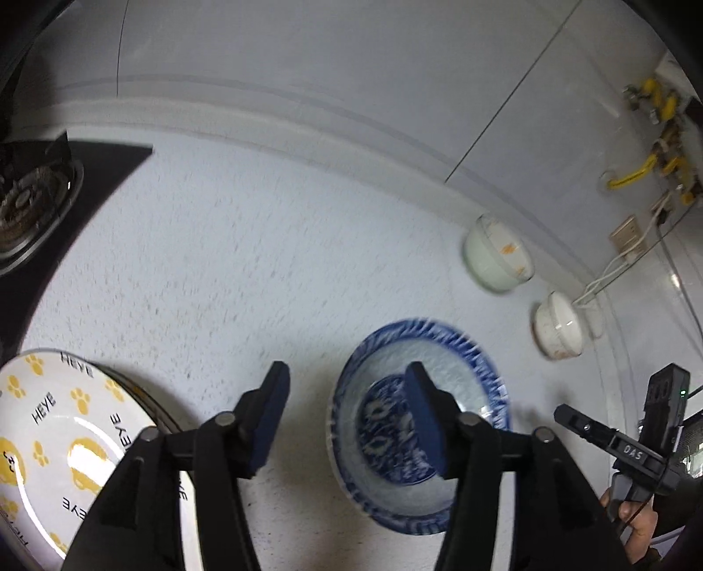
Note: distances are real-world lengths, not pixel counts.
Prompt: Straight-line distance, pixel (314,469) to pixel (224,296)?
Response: Around 168 mm, point to point.

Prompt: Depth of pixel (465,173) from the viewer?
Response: Roughly 360 mm.

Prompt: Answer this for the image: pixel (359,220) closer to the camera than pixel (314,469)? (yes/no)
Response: no

